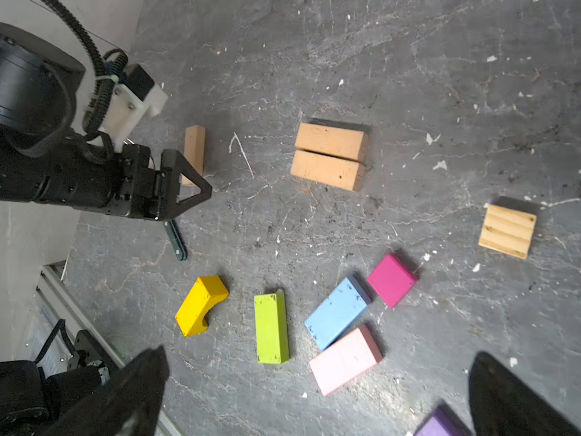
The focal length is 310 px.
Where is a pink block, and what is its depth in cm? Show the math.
Location: (352, 355)
Edge pixels: (315, 378), (374, 341)
Size in pixels = √((374 − 315)² + (378 − 341)²) = 70 px
True size ≈ 6.3 cm
Depth = focal length × true size / size in pixels = 310 × 6.3 / 70 = 27.9 cm
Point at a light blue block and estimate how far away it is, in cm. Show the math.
Location: (346, 303)
Edge pixels: (313, 337), (361, 287)
Size in pixels = √((361 − 313)² + (337 − 287)²) = 69 px
True size ≈ 6.3 cm
Depth = focal length × true size / size in pixels = 310 × 6.3 / 69 = 28.3 cm
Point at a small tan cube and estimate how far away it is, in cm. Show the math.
Location: (507, 234)
Edge pixels: (502, 251), (513, 209)
Size in pixels = √((513 − 502)² + (251 − 209)²) = 43 px
True size ≈ 2.9 cm
Depth = focal length × true size / size in pixels = 310 × 2.9 / 43 = 20.9 cm
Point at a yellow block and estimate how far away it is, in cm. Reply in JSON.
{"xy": [207, 293], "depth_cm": 34.1}
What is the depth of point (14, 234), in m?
0.590
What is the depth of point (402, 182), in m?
0.276
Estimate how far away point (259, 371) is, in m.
0.322
